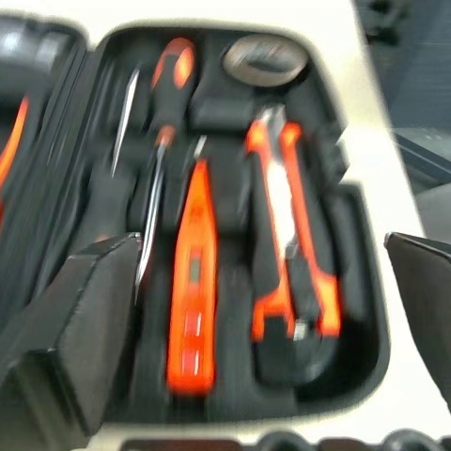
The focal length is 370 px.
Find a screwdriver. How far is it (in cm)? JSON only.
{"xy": [191, 371], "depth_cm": 12.8}
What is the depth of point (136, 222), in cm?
16.6
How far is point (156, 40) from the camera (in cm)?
25.1
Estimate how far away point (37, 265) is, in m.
0.141
